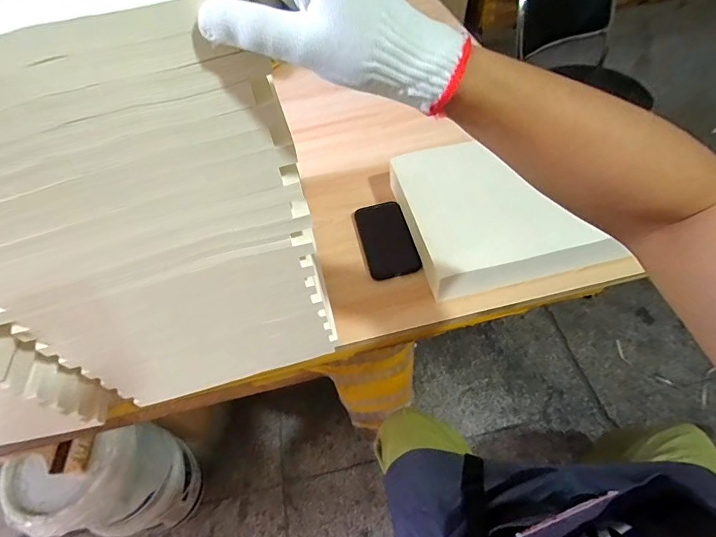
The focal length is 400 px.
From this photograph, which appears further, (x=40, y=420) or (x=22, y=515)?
(x=22, y=515)

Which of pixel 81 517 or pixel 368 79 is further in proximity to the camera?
pixel 81 517

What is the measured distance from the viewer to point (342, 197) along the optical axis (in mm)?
718

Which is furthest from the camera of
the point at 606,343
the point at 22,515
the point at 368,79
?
the point at 606,343

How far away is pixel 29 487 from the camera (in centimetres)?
83.0

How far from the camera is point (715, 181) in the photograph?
0.234m

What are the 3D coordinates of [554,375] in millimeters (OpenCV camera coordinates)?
(652, 354, 1310)

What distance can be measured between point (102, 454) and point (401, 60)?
98.4 cm

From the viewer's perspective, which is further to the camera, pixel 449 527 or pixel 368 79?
pixel 449 527

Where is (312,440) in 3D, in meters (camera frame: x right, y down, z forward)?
(-0.146, 0.549, 1.274)

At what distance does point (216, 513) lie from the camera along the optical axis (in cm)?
117.2

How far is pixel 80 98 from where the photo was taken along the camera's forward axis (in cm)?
23.6

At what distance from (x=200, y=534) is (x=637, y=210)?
134.9 cm

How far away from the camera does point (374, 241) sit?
64.2cm

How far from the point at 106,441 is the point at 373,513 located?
0.719 m

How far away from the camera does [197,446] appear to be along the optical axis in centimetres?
124.7

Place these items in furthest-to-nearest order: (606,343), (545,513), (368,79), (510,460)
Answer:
(606,343)
(510,460)
(545,513)
(368,79)

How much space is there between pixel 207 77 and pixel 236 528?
4.166ft

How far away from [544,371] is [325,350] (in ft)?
3.505

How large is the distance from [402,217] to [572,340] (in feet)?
3.402

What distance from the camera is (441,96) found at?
0.226 m

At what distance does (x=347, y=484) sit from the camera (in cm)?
118.0

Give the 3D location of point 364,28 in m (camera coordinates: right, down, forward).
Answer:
(0.003, -0.126, 0.207)
